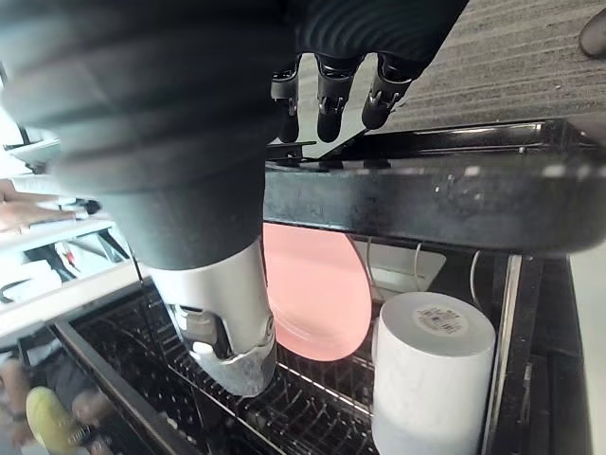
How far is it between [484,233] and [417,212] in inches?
0.63

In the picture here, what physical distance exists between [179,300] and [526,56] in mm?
712

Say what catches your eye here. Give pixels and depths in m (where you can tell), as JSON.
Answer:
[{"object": "white cup", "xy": [430, 370]}, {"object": "dishwasher door", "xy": [426, 199], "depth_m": 0.074}]

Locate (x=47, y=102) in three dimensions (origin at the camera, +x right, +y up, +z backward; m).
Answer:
(-0.033, 0.018, -0.038)

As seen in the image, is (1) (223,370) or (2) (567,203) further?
(1) (223,370)

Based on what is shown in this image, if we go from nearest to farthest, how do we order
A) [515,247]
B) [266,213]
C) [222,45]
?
[222,45], [515,247], [266,213]

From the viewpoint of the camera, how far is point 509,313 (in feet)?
0.415

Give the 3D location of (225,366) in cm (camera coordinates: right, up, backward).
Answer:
(-1.9, -3.5, -7.9)

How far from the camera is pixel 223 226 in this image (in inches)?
2.27

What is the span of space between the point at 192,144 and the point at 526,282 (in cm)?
14.7

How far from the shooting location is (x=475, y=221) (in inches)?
2.71

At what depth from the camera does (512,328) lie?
128 mm

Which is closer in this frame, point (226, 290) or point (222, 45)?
point (222, 45)

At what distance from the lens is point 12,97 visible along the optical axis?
0.125ft

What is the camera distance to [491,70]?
54.2cm

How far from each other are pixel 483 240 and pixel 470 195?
0.036 feet

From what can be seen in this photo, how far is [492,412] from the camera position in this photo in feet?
0.469

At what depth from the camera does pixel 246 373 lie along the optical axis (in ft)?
0.275
